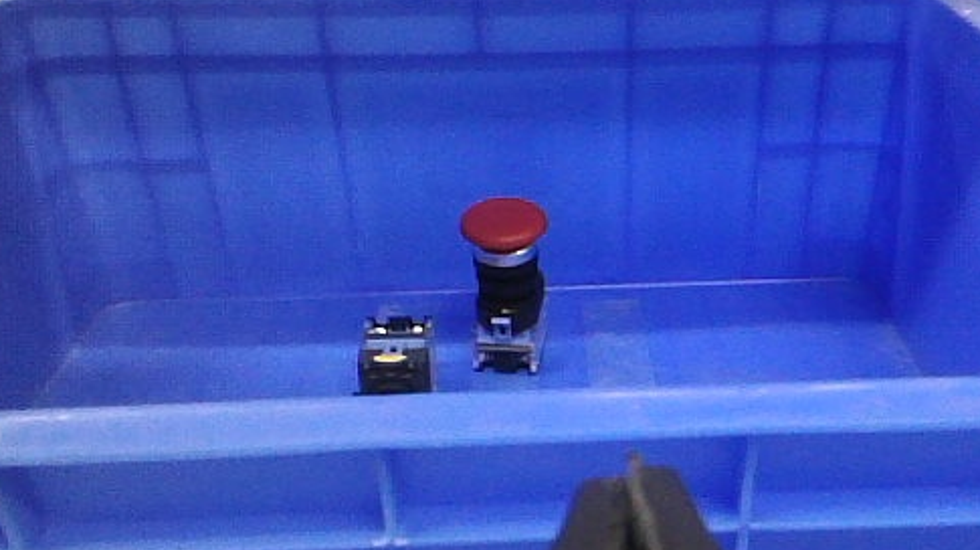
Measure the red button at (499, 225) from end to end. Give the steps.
Real size ≈ 3.7 cm
Opposite edges: (461, 225), (546, 225)
Apparent size = 546 - 461 = 85 px
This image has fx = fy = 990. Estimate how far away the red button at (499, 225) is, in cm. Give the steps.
Distance = focal length · real size / apparent size = 990 · 3.7 / 85 = 43.1 cm
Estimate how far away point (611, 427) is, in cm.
18.0
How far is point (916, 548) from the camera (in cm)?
20.6
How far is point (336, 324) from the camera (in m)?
0.494
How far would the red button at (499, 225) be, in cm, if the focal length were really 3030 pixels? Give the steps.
Distance = focal length · real size / apparent size = 3030 · 3.7 / 85 = 131.9 cm
